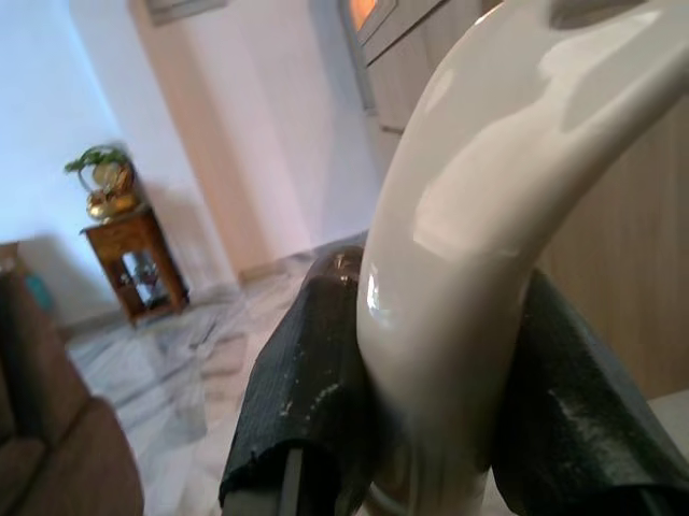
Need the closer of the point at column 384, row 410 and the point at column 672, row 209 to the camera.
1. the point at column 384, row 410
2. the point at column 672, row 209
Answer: 1
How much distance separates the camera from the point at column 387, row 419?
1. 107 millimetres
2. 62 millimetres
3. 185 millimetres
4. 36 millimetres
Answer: 2
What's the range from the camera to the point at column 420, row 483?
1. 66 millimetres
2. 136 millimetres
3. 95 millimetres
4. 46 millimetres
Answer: 1
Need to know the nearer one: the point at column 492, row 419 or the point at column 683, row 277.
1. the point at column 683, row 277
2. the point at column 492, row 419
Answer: 2
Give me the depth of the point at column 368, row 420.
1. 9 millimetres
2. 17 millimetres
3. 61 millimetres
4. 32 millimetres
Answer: 3
